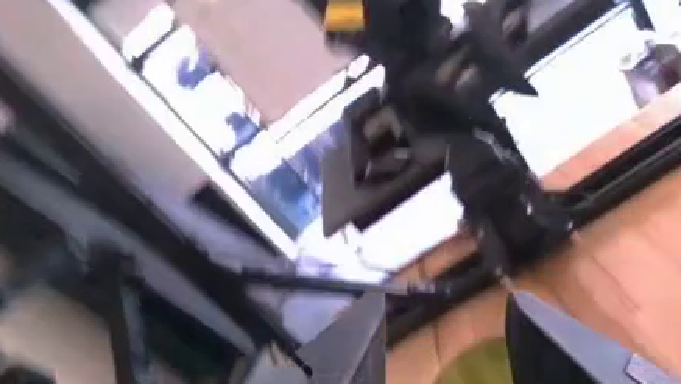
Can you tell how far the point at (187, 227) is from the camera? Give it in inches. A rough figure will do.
It's about 24 in away.
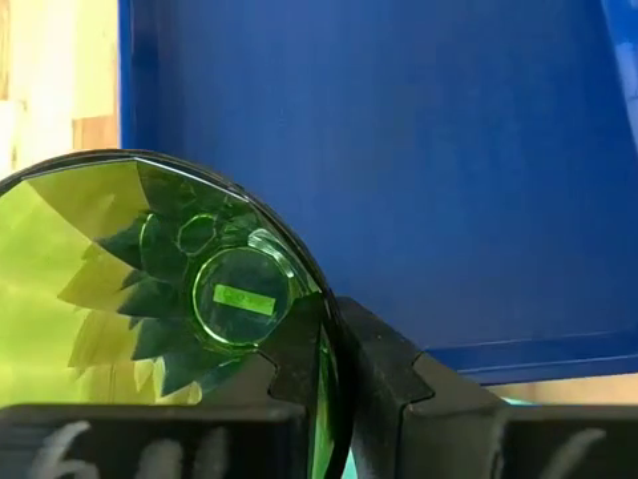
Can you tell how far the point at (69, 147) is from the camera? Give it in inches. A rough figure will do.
It's about 11 in away.
